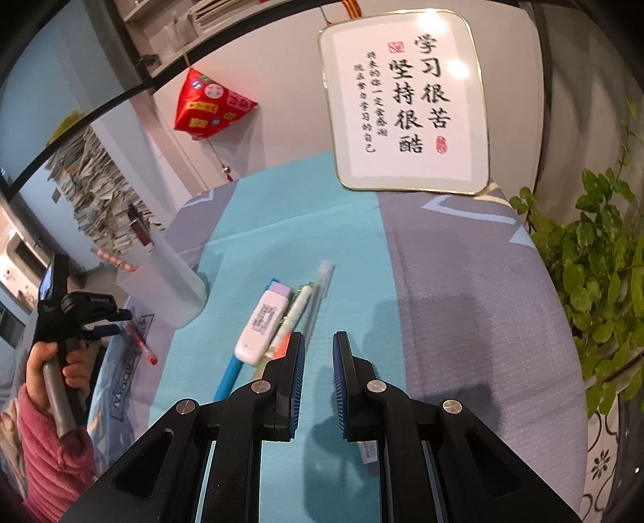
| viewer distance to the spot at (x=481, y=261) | 0.188m |
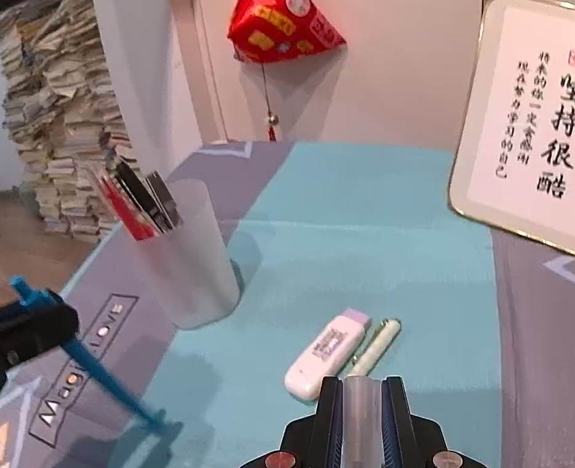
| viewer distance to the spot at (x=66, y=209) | 1.394m |
